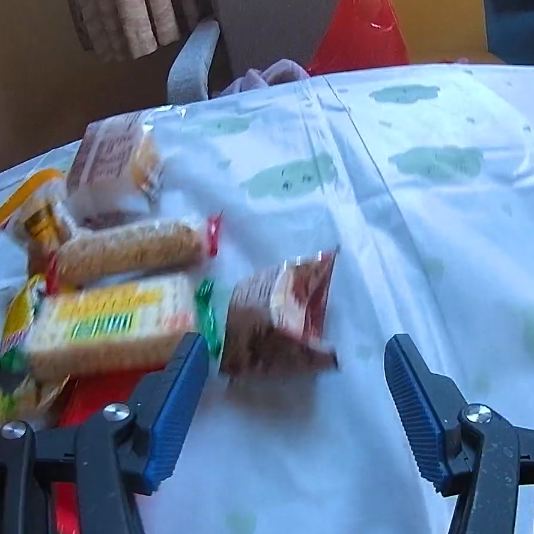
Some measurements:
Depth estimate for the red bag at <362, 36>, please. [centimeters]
52.9 centimeters

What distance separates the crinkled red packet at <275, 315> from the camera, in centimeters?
14.1 centimeters

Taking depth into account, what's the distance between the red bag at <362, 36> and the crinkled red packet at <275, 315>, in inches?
21.5 inches

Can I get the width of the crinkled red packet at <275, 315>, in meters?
0.042 meters

